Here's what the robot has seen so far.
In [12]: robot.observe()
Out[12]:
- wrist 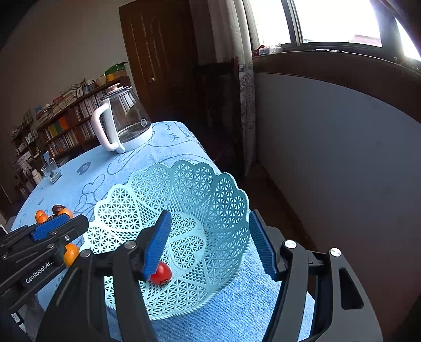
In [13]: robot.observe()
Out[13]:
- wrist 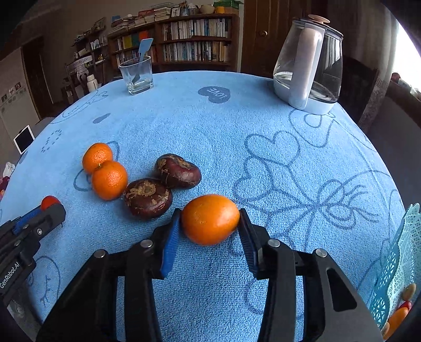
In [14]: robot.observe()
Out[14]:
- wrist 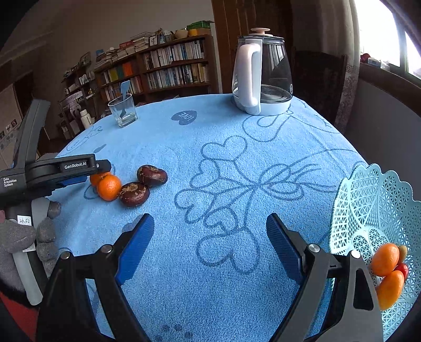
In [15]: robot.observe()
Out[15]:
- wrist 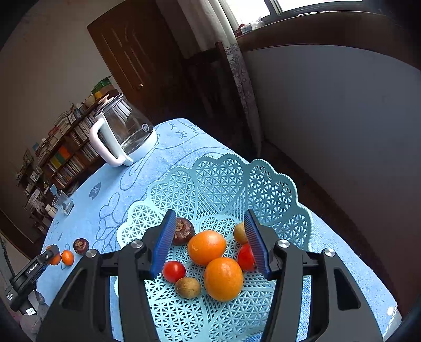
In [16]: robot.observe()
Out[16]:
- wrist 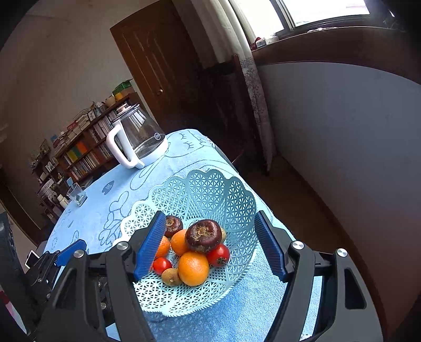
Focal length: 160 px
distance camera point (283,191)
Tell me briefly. Roughly 102.7 centimeters.
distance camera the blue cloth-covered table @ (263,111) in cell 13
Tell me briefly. The depth is 23.9 centimeters.
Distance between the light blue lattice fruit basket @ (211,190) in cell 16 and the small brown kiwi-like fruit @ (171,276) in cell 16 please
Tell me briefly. Looks like 14.1 centimeters.
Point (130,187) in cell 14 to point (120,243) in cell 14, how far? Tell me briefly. Close to 13.0 centimeters.
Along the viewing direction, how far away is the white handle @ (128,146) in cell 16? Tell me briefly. About 43.6 centimeters.
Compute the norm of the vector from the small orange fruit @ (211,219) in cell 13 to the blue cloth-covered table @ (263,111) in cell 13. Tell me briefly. roughly 20.9 centimeters
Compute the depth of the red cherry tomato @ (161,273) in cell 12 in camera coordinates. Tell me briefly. The camera is 13.8 centimeters from the red cherry tomato @ (161,273) in cell 12.
